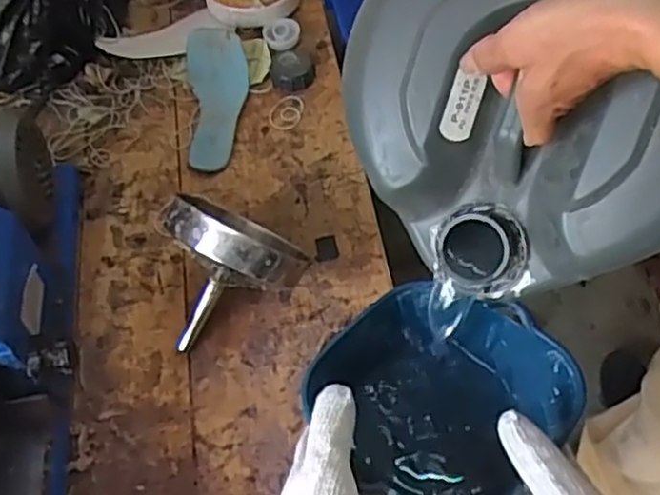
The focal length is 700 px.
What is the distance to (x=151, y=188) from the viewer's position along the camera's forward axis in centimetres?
88.4

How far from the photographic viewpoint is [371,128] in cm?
54.6

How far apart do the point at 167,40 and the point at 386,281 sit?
20.25 inches

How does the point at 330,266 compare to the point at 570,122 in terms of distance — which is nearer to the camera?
the point at 570,122

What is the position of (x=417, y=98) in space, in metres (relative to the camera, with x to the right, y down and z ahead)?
(0.065, -0.111, 0.522)

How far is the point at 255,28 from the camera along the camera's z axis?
3.391 feet

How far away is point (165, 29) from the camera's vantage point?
1.054 metres

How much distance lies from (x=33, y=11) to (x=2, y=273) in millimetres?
438

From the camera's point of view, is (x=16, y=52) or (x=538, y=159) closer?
(x=538, y=159)

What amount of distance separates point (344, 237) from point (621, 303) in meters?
0.971

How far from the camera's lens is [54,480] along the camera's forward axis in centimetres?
63.6

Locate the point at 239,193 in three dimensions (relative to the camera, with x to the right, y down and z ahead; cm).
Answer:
(-11.2, -6.7, 86.9)

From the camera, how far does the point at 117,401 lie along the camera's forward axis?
721mm

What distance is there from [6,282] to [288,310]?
0.283 m

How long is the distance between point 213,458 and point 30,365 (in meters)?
0.193

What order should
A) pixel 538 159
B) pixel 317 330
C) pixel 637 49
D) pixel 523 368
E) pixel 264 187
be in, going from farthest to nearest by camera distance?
pixel 264 187 → pixel 317 330 → pixel 523 368 → pixel 538 159 → pixel 637 49

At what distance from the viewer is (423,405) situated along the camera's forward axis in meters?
0.604

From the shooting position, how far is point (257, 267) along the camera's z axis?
0.677 meters

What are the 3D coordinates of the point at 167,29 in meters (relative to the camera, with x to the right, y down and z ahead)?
(-0.243, -0.325, 1.048)

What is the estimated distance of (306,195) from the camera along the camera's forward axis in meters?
0.859

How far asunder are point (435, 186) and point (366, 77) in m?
0.101

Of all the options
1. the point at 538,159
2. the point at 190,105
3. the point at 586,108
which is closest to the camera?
the point at 586,108

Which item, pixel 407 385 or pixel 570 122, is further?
pixel 407 385
